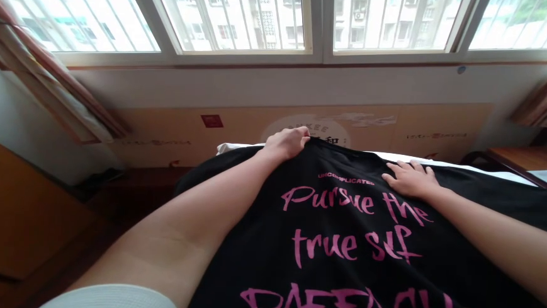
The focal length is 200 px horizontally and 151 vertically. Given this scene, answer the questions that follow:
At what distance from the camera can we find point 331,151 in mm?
478

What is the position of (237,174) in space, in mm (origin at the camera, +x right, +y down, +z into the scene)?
(-46, 38, 292)

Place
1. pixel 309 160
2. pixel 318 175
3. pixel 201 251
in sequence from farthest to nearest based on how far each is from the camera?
1. pixel 309 160
2. pixel 318 175
3. pixel 201 251

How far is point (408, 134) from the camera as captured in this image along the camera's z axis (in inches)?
46.46

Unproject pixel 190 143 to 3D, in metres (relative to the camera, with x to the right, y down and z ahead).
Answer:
(-0.494, -0.082, 1.413)

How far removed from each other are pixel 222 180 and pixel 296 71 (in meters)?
1.071

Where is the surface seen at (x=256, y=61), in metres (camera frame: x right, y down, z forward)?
(-0.075, -0.627, 1.109)

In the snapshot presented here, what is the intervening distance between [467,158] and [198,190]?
5.171 ft

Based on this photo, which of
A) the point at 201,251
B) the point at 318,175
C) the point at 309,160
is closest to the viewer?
the point at 201,251

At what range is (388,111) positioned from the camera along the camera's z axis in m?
1.108

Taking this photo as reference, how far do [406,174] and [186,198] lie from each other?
1.315 ft

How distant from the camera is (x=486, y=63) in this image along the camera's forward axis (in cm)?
86.6

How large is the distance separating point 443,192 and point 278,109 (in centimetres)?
104.4

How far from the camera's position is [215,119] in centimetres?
130.6

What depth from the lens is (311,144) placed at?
0.495m

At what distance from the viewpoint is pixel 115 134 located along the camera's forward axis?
1463 mm

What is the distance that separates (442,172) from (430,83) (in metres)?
0.948

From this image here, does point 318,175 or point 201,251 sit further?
point 318,175

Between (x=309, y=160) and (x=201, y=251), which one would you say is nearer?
(x=201, y=251)

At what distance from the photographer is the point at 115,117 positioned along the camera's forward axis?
140.8 centimetres

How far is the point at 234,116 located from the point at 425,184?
1.131 m

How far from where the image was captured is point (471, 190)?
329mm

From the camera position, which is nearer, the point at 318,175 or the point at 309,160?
the point at 318,175
